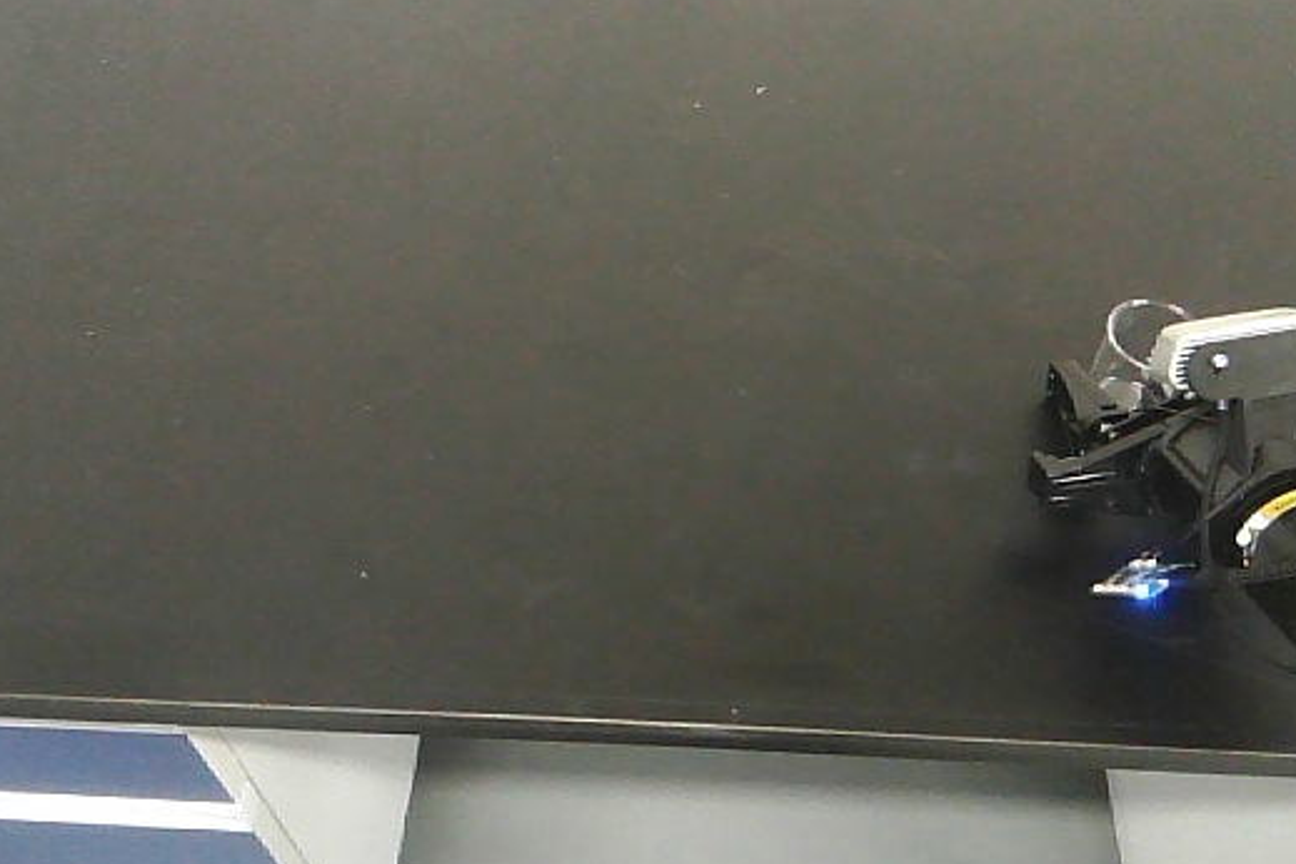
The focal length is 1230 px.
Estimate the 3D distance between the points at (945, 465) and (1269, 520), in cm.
16.0
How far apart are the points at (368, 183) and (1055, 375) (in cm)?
41.8
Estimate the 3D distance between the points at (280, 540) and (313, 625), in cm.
5.0
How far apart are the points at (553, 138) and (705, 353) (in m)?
0.205
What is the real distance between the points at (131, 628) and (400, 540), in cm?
12.6
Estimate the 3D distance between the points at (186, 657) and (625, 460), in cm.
22.4
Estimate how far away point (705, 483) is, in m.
0.617
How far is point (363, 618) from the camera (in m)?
0.566
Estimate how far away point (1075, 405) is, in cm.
61.1
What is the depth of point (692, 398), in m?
0.652
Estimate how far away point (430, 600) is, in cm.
57.1
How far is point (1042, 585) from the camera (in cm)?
58.1
